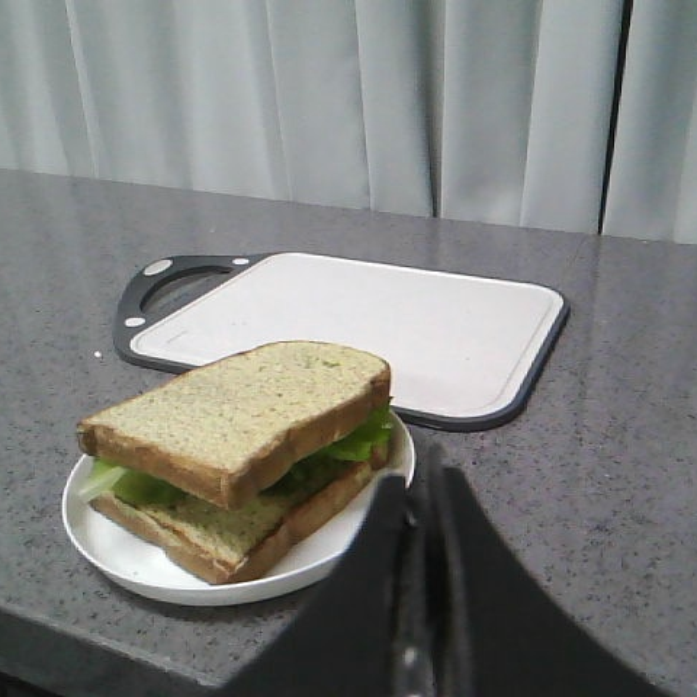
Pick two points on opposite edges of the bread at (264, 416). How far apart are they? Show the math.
Actual size ≈ 13.8 cm
Edges: (143, 471), (385, 362)
Apparent size = sqrt((385 - 143)^2 + (471 - 362)^2) = 265 px
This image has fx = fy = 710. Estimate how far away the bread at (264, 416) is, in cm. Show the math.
Distance from the camera = focal length * actual size / apparent size = 710 * 13.8 / 265 = 37.0 cm
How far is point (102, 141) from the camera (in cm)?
100.5
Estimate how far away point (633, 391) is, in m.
0.497
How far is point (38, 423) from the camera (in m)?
0.469
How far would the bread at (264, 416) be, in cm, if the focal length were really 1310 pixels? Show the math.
Distance from the camera = focal length * actual size / apparent size = 1310 * 13.8 / 265 = 68.2 cm
